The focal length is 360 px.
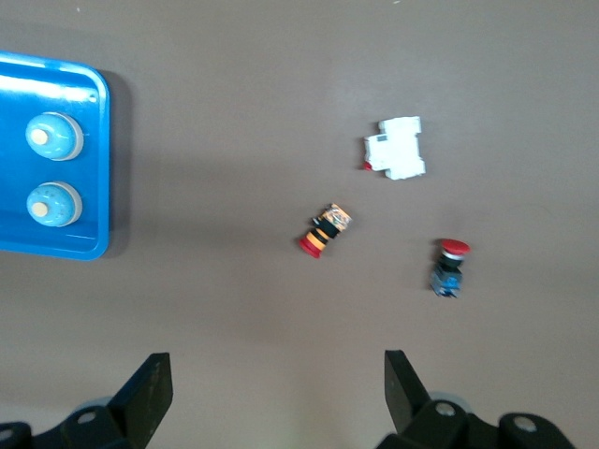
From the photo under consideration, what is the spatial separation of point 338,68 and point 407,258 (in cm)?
28.4

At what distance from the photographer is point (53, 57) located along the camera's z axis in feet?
1.56

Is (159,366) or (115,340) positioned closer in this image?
(159,366)

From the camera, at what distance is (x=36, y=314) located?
0.57 meters

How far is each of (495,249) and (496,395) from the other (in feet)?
0.84

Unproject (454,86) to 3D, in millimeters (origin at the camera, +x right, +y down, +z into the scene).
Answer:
(202, -185, 477)

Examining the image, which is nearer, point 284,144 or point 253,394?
point 284,144

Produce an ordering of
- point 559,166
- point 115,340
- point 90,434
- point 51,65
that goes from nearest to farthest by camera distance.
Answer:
point 90,434, point 51,65, point 559,166, point 115,340

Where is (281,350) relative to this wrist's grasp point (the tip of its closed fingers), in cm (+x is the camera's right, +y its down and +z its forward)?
(-2.2, 13.9, 41.4)

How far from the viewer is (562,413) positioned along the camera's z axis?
1.961 feet

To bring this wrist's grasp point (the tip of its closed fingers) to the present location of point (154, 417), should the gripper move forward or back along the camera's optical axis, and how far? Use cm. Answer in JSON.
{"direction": "back", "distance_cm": 3.3}

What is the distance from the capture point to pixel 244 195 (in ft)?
1.70

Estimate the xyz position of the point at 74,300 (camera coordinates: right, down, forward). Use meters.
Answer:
(-0.356, 0.117, 0.563)

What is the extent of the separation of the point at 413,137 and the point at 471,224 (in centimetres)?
16.3

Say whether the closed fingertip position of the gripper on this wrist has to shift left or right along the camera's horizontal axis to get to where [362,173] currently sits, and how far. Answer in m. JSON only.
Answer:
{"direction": "right", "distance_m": 0.096}

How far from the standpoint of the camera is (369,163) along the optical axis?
474mm

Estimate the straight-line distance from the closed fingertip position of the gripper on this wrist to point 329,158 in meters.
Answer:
0.38

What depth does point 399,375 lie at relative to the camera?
0.13m

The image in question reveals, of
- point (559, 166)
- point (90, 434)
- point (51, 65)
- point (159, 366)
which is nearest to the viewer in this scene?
point (90, 434)

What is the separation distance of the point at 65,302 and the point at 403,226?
533 mm

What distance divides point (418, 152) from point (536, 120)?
0.531ft

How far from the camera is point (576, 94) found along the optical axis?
0.48 metres

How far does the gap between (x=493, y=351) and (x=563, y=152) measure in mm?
316

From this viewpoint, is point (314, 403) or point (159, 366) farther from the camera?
point (314, 403)

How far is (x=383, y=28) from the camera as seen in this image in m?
0.46

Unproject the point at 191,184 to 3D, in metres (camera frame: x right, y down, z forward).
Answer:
(-0.157, -0.059, 0.514)

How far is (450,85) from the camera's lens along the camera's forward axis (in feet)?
1.56
